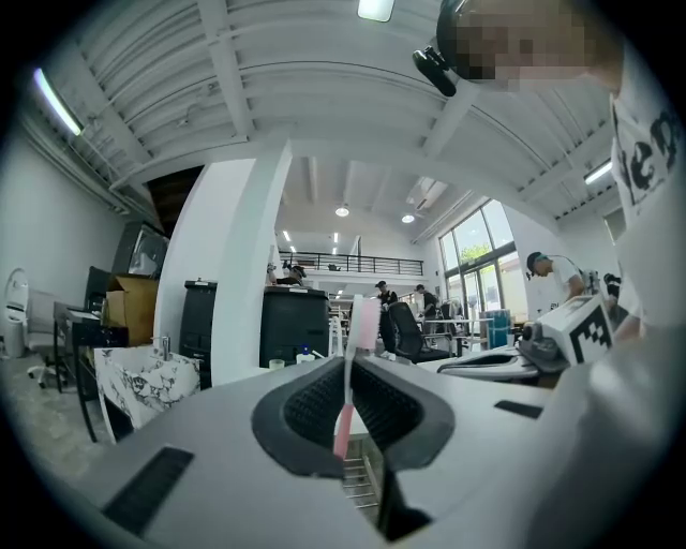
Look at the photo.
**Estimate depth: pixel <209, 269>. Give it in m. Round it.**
1.3

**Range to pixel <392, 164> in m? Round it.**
1.5

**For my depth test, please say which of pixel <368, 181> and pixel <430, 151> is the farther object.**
pixel <368, 181>

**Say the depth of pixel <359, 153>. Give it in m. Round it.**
1.4

